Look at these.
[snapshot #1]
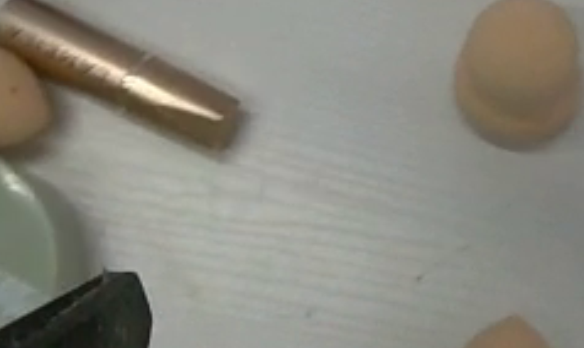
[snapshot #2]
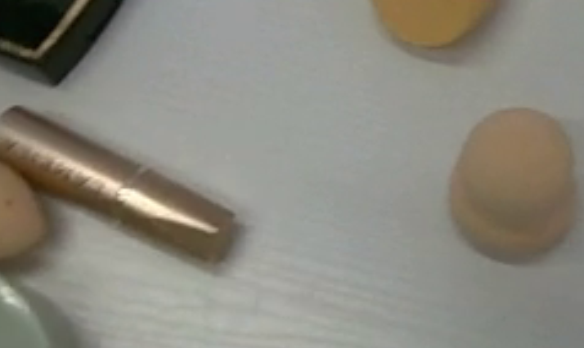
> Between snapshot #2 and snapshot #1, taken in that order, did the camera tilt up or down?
down
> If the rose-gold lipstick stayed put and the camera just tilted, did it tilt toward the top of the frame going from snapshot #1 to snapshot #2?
yes
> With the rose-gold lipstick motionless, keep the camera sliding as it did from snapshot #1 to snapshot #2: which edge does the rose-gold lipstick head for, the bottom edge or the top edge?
the bottom edge
